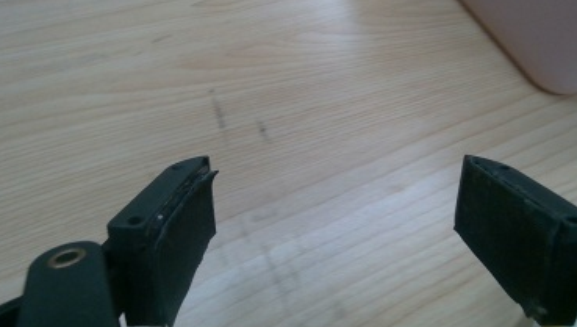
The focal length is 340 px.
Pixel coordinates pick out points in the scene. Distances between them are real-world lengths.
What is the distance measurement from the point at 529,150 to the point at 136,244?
216 mm

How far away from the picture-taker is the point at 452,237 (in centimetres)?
17.0

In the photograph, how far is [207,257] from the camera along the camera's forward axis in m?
0.162

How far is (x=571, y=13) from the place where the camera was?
0.621 feet

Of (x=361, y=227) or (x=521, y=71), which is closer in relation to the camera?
(x=361, y=227)

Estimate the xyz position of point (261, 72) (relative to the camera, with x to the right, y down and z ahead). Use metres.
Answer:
(-0.017, -0.058, 0.216)

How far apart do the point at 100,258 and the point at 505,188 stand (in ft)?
0.288

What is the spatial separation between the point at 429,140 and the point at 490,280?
80mm

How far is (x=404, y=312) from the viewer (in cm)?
15.3

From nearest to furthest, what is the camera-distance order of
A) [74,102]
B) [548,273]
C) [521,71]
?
[548,273] < [74,102] < [521,71]

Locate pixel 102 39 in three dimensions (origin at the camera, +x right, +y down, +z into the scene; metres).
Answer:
(-0.122, -0.081, 0.224)

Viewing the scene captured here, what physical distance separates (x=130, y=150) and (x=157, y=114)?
2.6cm

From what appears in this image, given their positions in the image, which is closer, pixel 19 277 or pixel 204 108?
pixel 19 277

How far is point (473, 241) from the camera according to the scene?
9.2 centimetres

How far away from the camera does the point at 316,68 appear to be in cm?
21.9

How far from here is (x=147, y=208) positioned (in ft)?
0.236

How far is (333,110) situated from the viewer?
0.668ft

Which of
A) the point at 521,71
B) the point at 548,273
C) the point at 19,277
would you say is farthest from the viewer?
the point at 521,71

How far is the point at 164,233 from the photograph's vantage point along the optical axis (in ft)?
0.231

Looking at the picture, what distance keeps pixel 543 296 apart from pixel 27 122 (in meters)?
0.240

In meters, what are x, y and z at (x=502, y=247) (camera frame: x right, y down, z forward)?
(0.052, 0.020, 0.080)

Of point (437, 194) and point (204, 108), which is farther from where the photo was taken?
point (204, 108)

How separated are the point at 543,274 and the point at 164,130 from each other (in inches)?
7.07
